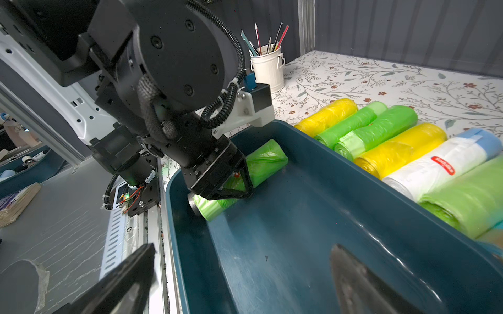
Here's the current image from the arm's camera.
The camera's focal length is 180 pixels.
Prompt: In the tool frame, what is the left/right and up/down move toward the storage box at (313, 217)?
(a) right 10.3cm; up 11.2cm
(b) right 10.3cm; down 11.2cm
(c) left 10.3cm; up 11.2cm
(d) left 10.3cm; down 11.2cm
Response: (b) right 10.3cm; down 11.2cm

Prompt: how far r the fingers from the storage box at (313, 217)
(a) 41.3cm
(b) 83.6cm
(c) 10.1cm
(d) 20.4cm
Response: (d) 20.4cm

